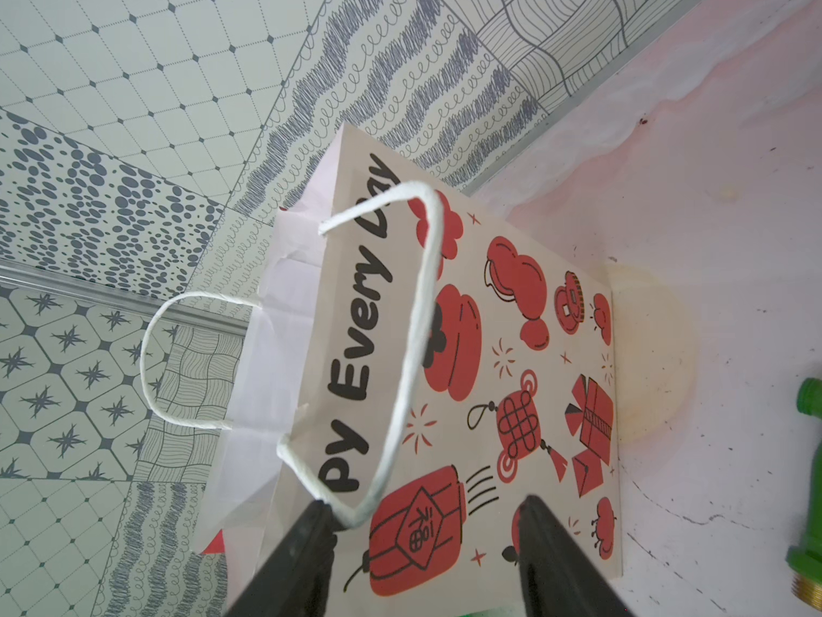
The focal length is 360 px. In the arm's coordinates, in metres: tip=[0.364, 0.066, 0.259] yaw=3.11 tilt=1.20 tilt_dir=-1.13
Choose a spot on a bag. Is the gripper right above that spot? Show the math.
Bag: pixel (509, 412)
Going straight down, the gripper lands at: (709, 526)
Offset right in the picture ≈ -0.044 m
Offset up in the picture ≈ 0.052 m
Picture right, in the arm's axes = (cos(yaw), sin(yaw)) = (cos(3.11), sin(3.11)) = (-1.000, 0.032)
Picture up, in the arm's axes = (-sin(yaw), cos(yaw)) = (-0.032, -1.000)
Move = offset right × picture right + offset up × picture up = -0.044 × (-1.000, 0.032) + 0.052 × (-0.032, -1.000) = (0.042, -0.053) m
New position = tip + move = (0.364, 0.066) + (0.042, -0.053) = (0.406, 0.013) m
Length of the move = √(0.042² + (-0.053)²) = 0.068 m
Lined up (within 0.02 m)? 0.068 ≥ 0.02, so no
